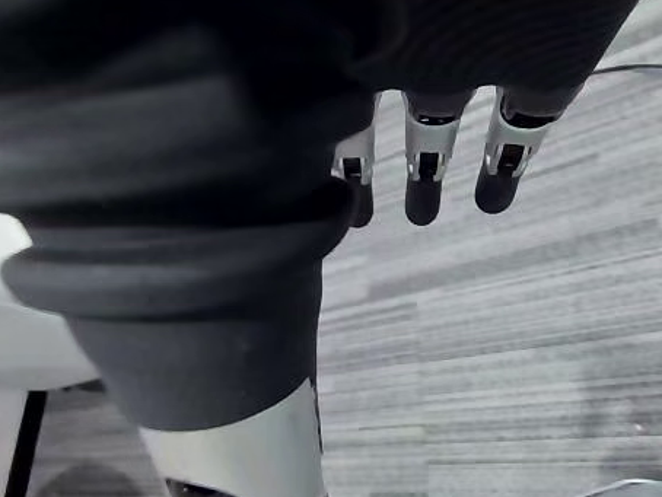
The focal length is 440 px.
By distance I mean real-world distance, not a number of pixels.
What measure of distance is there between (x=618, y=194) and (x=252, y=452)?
2.172ft

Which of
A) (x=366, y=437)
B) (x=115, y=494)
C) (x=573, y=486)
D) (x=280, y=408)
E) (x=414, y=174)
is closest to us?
(x=280, y=408)

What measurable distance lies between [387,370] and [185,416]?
25.30 inches

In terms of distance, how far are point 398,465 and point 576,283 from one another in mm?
357

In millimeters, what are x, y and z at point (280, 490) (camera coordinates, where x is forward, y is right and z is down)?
(71, -8, 41)

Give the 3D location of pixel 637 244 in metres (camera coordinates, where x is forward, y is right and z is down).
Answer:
(0.538, 0.399, -0.007)

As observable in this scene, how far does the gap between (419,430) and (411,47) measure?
2.058ft

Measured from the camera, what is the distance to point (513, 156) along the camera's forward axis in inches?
5.57

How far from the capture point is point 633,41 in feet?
2.159

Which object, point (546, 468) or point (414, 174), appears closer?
point (414, 174)

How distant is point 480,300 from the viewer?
0.629 meters

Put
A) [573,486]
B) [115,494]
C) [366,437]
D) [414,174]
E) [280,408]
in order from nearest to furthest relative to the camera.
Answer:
[280,408] → [414,174] → [573,486] → [366,437] → [115,494]

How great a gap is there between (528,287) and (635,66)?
14.49 inches

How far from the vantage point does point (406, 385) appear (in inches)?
25.29

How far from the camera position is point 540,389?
20.96 inches

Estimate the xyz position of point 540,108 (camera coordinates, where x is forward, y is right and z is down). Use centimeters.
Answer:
(8.7, 4.2, -2.8)

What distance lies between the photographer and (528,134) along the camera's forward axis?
12.4cm

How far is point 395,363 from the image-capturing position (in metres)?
0.668

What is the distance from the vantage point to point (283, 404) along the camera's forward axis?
6.6 cm

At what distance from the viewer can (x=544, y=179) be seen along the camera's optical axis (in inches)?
25.58

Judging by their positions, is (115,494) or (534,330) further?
(115,494)
